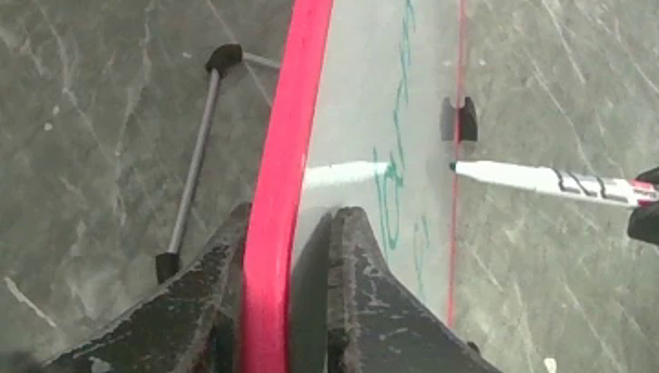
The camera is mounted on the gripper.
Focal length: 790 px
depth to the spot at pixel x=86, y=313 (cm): 35.1
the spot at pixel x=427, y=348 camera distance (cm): 8.2
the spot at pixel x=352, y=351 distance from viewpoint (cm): 8.1
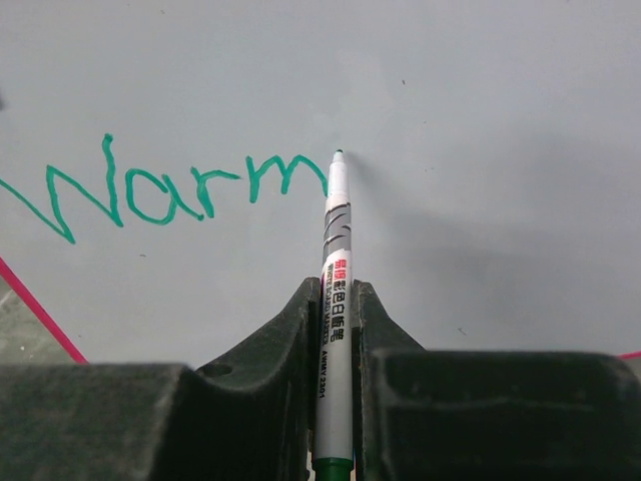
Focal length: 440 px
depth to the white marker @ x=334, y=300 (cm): 13.0
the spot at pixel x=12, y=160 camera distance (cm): 19.8
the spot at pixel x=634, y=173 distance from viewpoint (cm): 21.3
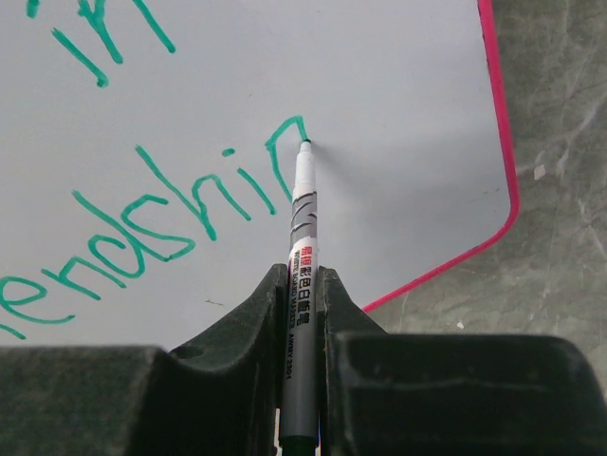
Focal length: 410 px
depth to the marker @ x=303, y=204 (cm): 15.8
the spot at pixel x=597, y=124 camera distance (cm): 28.2
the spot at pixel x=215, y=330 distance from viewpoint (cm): 9.3
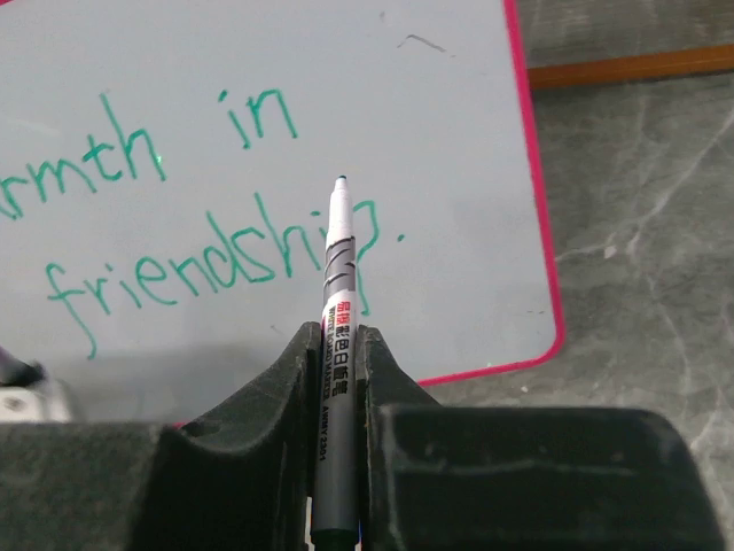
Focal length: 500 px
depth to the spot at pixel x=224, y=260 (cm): 31.1
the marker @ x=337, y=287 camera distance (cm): 14.6
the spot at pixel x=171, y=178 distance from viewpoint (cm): 28.8
